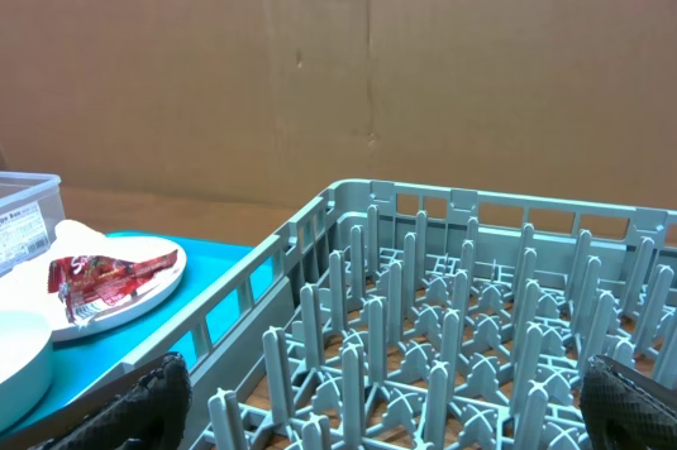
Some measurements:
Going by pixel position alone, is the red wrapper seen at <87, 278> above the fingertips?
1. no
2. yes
2
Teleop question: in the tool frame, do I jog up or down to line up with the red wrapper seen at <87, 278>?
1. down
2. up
1
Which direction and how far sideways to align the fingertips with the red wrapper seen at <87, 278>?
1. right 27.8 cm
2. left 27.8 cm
2
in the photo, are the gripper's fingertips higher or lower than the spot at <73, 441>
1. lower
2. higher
2
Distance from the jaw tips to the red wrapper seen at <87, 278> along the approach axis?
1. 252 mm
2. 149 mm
1
